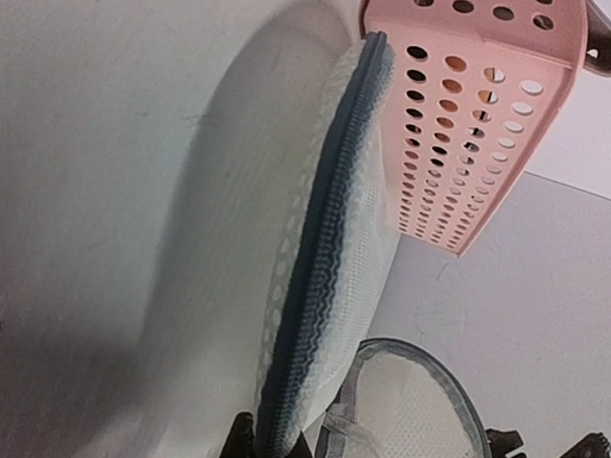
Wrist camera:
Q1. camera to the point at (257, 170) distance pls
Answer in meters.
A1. In camera coordinates, the point at (257, 170) has a depth of 0.097 m.

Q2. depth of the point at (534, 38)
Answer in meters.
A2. The depth at the point at (534, 38) is 0.117 m.

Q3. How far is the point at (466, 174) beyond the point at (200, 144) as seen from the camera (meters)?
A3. The depth of the point at (466, 174) exceeds that of the point at (200, 144) by 0.146 m.

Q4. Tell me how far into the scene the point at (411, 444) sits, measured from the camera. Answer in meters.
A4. The point at (411, 444) appears at a camera distance of 0.210 m.

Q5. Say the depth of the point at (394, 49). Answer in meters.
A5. The point at (394, 49) appears at a camera distance of 0.147 m.

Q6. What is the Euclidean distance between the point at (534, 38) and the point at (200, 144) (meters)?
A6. The estimated distance from the point at (200, 144) to the point at (534, 38) is 0.121 m.

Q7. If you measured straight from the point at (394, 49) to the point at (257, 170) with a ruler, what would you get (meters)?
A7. Going straight from the point at (394, 49) to the point at (257, 170) covers 0.089 m.

